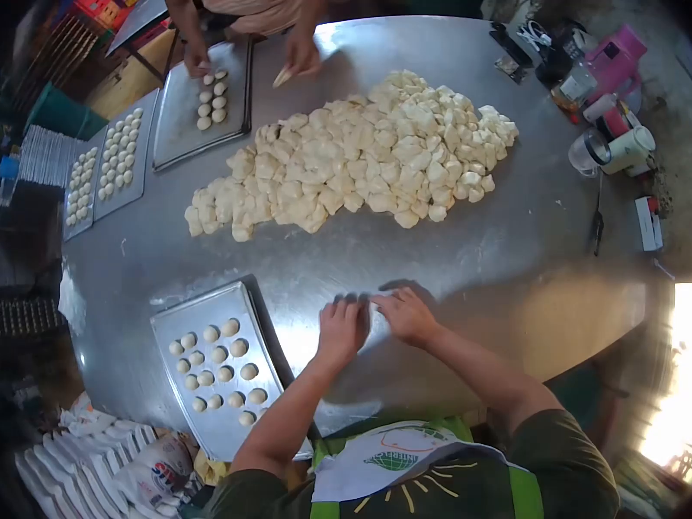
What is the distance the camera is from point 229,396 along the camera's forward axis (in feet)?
1.759

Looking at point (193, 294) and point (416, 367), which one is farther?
point (193, 294)

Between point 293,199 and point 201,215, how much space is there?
23.1 cm

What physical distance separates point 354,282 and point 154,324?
21.37 inches

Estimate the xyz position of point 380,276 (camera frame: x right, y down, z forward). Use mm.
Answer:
(72, 36, 563)

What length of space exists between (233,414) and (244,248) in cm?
41.2

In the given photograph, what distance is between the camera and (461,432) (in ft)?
1.511

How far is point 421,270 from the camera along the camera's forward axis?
557 mm

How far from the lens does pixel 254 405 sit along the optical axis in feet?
1.732

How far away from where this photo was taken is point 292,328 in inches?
22.20

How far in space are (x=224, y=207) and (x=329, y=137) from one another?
28.2 cm

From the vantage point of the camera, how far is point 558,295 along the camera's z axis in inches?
19.83

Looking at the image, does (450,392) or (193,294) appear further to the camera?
(193,294)

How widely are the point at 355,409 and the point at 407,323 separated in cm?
24.9

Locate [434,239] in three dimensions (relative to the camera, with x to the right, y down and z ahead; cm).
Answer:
(19.4, -4.3, 55.8)

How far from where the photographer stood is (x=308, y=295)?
0.564m

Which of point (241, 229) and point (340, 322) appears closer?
point (340, 322)

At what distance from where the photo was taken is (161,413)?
0.583 m

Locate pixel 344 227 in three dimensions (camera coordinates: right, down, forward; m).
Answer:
(-0.003, -0.069, 0.568)

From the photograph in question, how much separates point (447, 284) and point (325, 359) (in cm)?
30.3

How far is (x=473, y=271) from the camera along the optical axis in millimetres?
546
